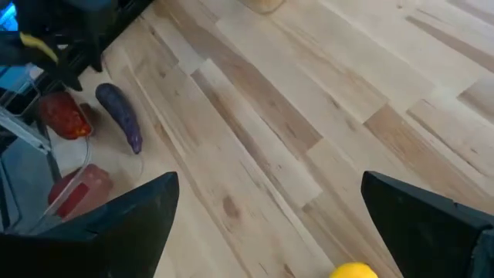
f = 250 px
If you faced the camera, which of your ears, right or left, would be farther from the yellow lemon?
right

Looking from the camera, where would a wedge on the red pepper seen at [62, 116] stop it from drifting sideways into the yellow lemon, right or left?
right

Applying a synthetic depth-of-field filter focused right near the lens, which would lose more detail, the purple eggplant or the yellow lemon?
the purple eggplant

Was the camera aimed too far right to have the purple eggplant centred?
yes

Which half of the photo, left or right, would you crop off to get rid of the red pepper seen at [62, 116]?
left

